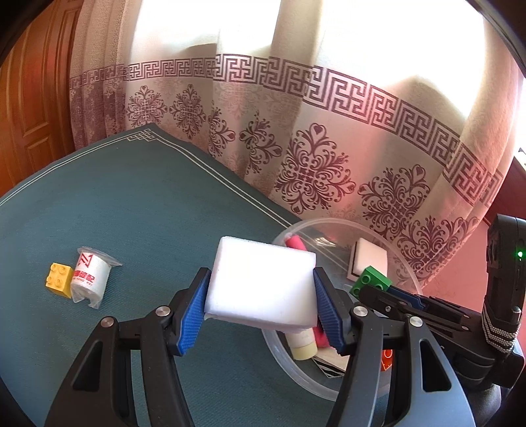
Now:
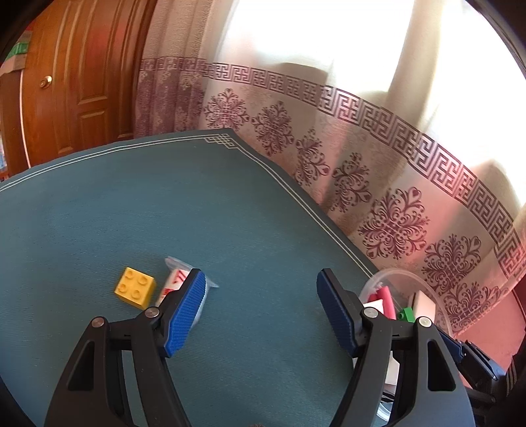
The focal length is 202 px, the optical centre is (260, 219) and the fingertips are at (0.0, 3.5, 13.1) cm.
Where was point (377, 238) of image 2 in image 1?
[295, 190]
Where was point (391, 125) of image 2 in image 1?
[281, 71]
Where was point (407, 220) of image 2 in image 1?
[320, 162]
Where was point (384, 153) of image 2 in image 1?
[280, 100]
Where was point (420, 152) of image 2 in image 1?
[311, 85]
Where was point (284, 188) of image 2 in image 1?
[196, 163]
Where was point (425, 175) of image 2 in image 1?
[323, 107]
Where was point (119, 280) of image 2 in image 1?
[48, 274]
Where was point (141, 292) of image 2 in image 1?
[61, 280]
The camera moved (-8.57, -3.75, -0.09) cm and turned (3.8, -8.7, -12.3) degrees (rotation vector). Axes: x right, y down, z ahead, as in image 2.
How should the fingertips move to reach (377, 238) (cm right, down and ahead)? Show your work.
Same point in image 1: (295, 190)
Lens distortion: too large to triangulate
Depth by eye ~ 28.2 cm
Right of the camera ~ 18.8 cm
Down from the camera ~ 3.0 cm
From the fingertips = (right, down, depth) - fingertips = (18.8, 3.0, 28.2) - (0.0, 3.5, 13.1) = (18.8, -0.5, 15.1) cm
Is that point where the fingertips would close? no
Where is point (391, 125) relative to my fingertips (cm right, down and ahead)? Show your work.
Same point in image 1: (281, 71)
Lens distortion: too large to triangulate
Depth by eye ~ 21.8 cm
Right of the camera ~ 18.7 cm
Down from the camera ~ -13.3 cm
From the fingertips = (right, down, depth) - fingertips = (18.7, -13.3, 21.8) - (0.0, 3.5, 13.1) = (18.7, -16.8, 8.7) cm
Is that point where the fingertips would close? no
